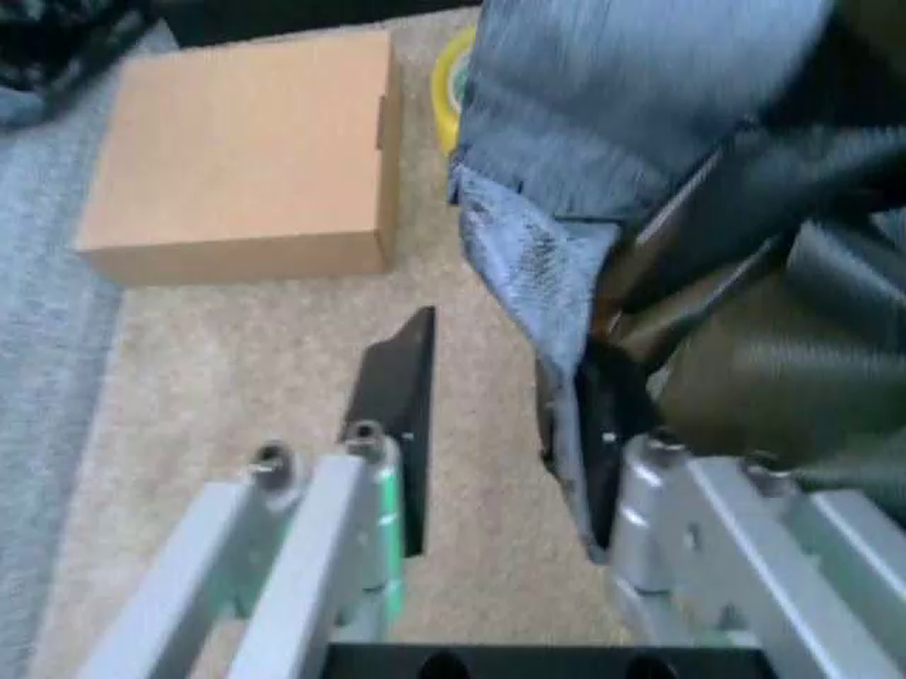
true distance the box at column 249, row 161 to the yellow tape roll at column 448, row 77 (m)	0.200
